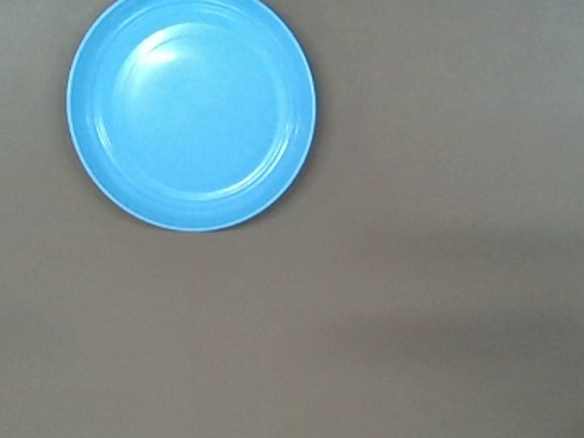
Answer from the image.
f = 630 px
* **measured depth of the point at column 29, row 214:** 21 in
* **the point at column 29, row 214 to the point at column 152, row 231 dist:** 4 in
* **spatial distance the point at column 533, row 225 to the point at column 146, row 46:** 14 in
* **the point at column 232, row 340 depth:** 22 in
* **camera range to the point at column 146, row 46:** 20 in
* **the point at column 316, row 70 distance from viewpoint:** 21 in
